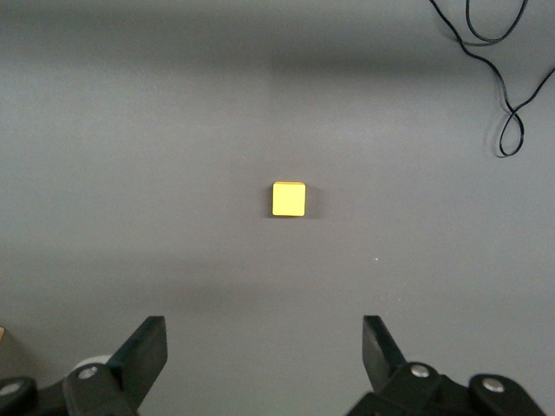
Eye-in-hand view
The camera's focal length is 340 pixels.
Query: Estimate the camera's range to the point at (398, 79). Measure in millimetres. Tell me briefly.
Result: 549 mm, roughly.
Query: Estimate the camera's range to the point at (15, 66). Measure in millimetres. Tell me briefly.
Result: 560 mm, roughly.
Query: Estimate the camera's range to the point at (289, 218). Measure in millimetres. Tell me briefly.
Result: 586 mm, roughly.
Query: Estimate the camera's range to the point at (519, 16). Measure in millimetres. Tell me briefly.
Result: 532 mm, roughly.
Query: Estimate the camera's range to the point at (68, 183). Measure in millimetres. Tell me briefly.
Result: 587 mm, roughly.
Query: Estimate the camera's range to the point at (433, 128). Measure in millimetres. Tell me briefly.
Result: 559 mm, roughly.
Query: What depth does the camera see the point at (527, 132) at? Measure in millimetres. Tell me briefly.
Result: 556 mm or so.
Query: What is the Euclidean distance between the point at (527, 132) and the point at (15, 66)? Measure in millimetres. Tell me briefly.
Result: Somewhere around 868 mm.
